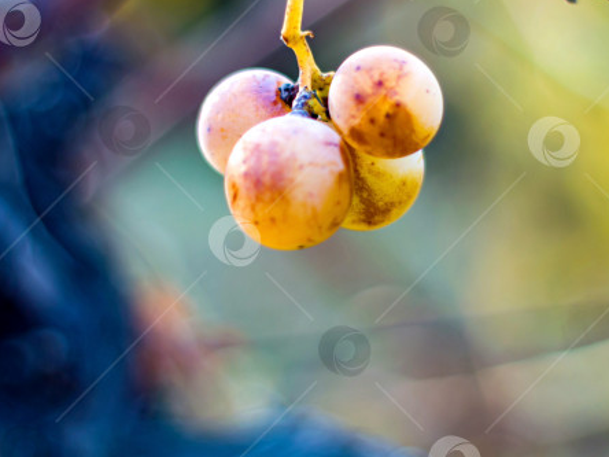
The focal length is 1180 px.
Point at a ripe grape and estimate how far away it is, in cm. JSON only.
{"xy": [290, 181], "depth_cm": 12.5}
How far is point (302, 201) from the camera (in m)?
0.125
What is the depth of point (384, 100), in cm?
12.6
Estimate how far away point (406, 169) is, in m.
0.140
